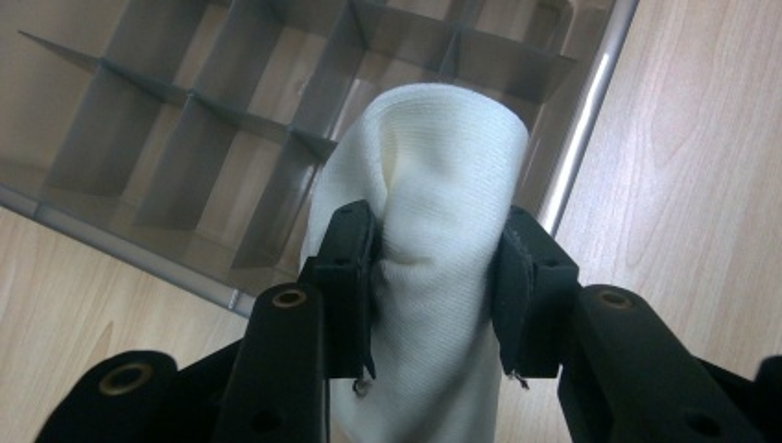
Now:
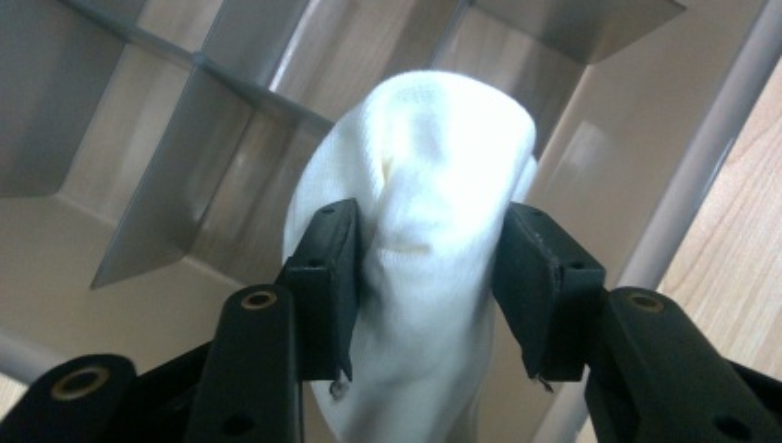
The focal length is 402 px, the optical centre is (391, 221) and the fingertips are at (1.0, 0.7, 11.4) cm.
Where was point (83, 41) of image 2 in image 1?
[214, 131]
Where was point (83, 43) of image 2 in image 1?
[214, 132]
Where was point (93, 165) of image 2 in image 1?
[216, 211]
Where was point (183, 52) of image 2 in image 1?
[278, 125]
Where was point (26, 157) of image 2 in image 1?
[180, 205]
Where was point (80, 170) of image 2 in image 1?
[208, 214]
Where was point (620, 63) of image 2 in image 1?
[559, 98]
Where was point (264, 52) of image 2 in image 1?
[325, 120]
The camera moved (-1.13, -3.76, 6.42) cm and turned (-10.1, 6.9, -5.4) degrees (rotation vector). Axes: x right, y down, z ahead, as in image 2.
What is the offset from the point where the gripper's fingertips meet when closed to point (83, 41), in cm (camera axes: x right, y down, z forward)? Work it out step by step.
In image 1: (214, 131)
Lens distortion: small
With the camera's turn undone = (214, 131) rotated by (10.1, -6.9, 5.4) degrees = (153, 22)
Disparity in x = 153 − 83 = 70 px
Pixels from centre = 153 − 391 = -238 px
Depth = (focal length × move right − pixels from centre × move ahead) ÷ disparity = (402 × (-1.13) − (-238) × 6.42) ÷ 70 = (-454.26 − (-1527.96)) ÷ 70 = 1073.7 ÷ 70 = 15.3 cm
Right of the camera = (x − centre x) × depth ÷ focal length = (83 − 391) × 15.3 ÷ 402 = -11.7 cm
Down from the camera = (y − centre y) × depth ÷ focal length = (41 − 221) × 15.3 ÷ 402 = -6.9 cm
Offset = (right, down, depth) − fingertips = (-11.7, -6.9, 15.3) − (1.0, 0.7, 11.4) = (-12.7, -7.6, 3.9) cm
If I closed now, would that point be between the fingertips? no
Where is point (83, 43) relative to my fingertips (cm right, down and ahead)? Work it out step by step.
In image 1: (214, 132)
Lens distortion: small
With the camera's turn undone = (214, 132) rotated by (10.1, -6.9, 5.4) degrees = (153, 24)
Disparity in x = 153 − 83 = 70 px
Pixels from centre = 153 − 391 = -238 px
Depth = (focal length × move right − pixels from centre × move ahead) ÷ disparity = (402 × (-1.13) − (-238) × 6.42) ÷ 70 = (-454.26 − (-1527.96)) ÷ 70 = 1073.7 ÷ 70 = 15.3 cm
Right of the camera = (x − centre x) × depth ÷ focal length = (83 − 391) × 15.3 ÷ 402 = -11.7 cm
Down from the camera = (y − centre y) × depth ÷ focal length = (43 − 221) × 15.3 ÷ 402 = -6.8 cm
Offset = (right, down, depth) − fingertips = (-11.7, -6.8, 15.3) − (1.0, 0.7, 11.4) = (-12.7, -7.5, 3.9) cm
If I closed now, would that point be between the fingertips? no
